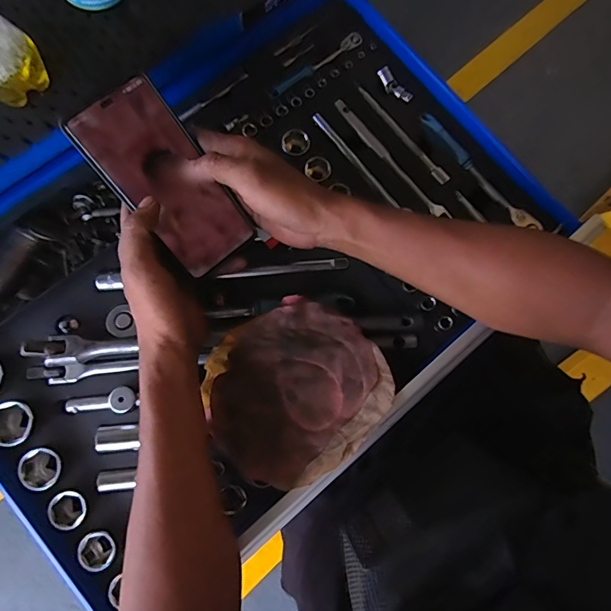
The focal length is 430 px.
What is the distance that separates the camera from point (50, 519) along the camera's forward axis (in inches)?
15.07

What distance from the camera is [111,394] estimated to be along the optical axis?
1.351 feet

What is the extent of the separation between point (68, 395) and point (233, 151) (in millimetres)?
277

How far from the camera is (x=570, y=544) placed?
1.022 feet

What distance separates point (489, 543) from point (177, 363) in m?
0.299

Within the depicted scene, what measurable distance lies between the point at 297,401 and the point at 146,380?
0.134 meters

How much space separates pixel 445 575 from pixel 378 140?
0.429 m

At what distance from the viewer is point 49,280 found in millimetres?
455

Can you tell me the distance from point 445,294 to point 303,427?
0.177 m

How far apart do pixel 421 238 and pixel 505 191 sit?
186 millimetres

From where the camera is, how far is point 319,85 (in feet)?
1.571

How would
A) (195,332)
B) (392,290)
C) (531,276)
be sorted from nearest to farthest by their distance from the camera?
(531,276) → (195,332) → (392,290)

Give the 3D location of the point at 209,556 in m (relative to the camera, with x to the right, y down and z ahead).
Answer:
(-0.072, 0.189, 0.326)

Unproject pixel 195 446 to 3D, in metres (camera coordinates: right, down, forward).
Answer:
(-0.089, 0.114, 0.353)

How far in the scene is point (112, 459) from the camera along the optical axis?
0.410 meters

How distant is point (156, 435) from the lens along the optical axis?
1.109 ft

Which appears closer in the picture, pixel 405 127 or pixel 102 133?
pixel 102 133

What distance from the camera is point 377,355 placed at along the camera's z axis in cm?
40.6

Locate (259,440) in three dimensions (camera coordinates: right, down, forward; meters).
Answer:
(-0.043, 0.125, 0.401)

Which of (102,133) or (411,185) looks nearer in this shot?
(102,133)

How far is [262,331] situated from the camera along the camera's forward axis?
40.7 centimetres

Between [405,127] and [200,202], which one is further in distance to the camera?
[405,127]

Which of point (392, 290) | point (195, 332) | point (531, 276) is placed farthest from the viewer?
point (392, 290)
